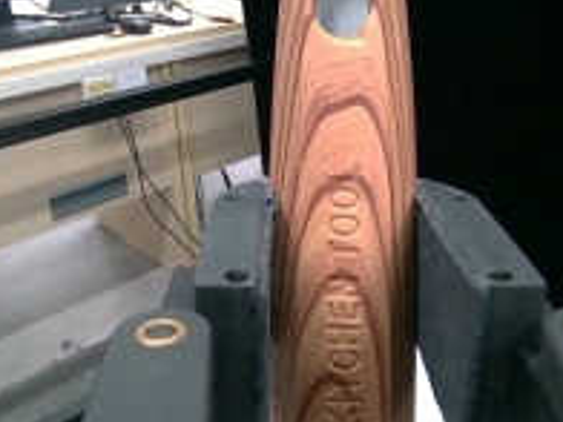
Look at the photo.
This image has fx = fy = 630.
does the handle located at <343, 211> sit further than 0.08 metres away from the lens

yep

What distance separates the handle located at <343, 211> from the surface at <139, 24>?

1.65 metres

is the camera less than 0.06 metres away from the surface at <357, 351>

nope

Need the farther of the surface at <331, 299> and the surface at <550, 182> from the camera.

the surface at <550, 182>

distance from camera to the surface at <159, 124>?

1.64 metres

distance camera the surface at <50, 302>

1.83 metres

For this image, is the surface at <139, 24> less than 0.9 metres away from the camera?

nope

